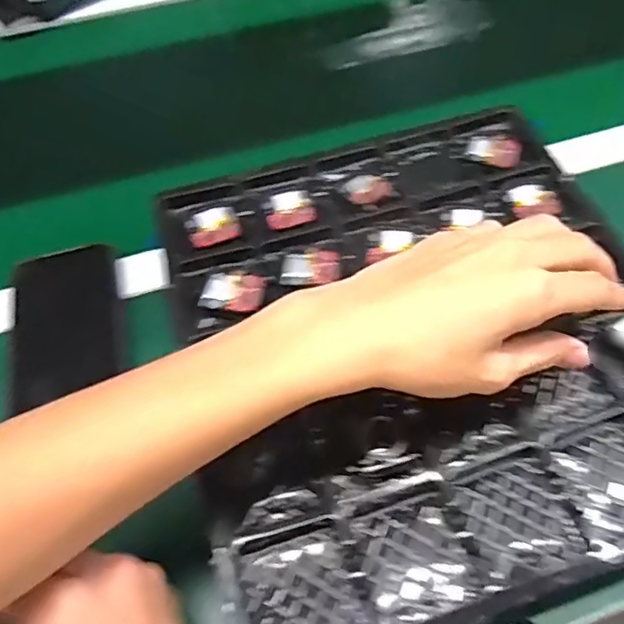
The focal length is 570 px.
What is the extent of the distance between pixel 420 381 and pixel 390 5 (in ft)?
2.609

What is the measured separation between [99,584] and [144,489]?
64 mm

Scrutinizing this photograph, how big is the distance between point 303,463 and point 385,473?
7.8cm

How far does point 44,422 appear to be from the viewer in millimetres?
244

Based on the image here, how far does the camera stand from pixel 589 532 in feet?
0.970

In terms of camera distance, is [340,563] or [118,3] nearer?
[340,563]

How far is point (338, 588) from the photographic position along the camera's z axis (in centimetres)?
29.7

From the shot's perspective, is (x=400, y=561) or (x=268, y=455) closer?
(x=400, y=561)

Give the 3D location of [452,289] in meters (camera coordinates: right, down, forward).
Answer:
(0.067, -0.011, 0.268)

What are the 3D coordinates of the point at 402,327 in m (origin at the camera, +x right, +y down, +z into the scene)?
(0.043, 0.007, 0.264)

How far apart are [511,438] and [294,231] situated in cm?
20.7

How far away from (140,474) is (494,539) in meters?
0.185

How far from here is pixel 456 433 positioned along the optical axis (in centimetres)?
33.3

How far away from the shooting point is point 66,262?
449mm

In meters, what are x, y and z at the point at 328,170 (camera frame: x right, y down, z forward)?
(0.014, -0.114, 0.457)

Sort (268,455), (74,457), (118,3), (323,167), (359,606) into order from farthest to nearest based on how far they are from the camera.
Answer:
1. (118,3)
2. (323,167)
3. (268,455)
4. (359,606)
5. (74,457)

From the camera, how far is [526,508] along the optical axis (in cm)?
30.9

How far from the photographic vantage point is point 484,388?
0.284 meters

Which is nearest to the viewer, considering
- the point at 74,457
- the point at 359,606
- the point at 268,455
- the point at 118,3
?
the point at 74,457

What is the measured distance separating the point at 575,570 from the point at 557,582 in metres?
0.012

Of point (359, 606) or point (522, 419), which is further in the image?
point (522, 419)

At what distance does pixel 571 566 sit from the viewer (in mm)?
287

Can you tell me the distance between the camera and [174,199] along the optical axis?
1.476ft
